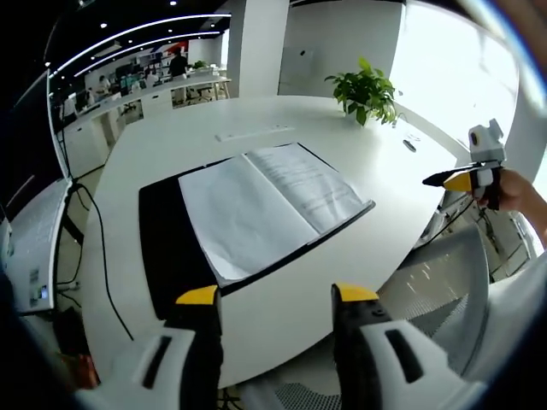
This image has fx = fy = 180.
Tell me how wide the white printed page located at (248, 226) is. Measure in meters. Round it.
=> About 0.18 meters
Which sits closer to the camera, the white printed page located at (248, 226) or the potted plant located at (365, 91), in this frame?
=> The white printed page
